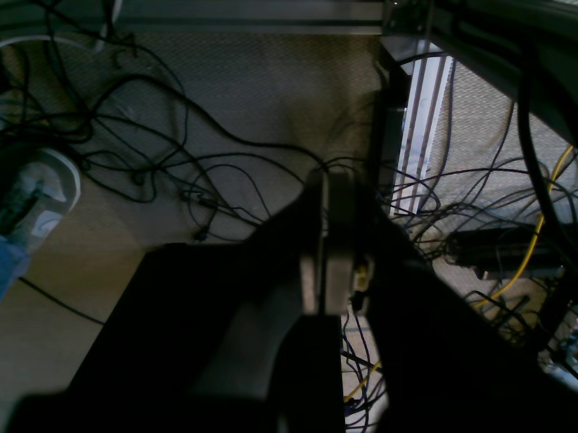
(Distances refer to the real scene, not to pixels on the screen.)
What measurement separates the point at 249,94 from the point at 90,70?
0.275 meters

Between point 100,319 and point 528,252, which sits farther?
point 100,319

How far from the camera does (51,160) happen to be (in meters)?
0.683

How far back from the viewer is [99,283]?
38.50 inches

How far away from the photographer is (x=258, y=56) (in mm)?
561

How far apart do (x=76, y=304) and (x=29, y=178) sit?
0.508m

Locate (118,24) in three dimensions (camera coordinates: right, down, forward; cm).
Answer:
(-25.0, -28.6, 52.2)

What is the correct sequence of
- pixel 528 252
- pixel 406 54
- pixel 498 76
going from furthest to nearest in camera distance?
pixel 528 252, pixel 406 54, pixel 498 76

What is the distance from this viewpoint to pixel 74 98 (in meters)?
0.648

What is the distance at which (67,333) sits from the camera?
3.769 feet

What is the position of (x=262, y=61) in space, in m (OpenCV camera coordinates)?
(-0.043, -0.263, 0.565)

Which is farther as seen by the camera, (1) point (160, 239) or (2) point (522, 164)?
(1) point (160, 239)

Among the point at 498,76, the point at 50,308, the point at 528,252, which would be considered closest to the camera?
the point at 498,76

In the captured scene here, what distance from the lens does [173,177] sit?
73.0 cm

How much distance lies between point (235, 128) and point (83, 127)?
0.964 ft

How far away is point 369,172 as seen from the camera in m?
0.660

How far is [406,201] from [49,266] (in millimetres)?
944

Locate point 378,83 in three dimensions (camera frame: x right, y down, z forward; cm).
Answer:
(15.9, -23.4, 56.2)

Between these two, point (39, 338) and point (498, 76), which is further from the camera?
point (39, 338)

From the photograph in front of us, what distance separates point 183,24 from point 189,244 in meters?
0.495

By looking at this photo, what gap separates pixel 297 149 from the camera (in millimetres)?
655

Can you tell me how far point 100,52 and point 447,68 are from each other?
578 millimetres

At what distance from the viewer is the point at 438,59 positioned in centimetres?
50.1
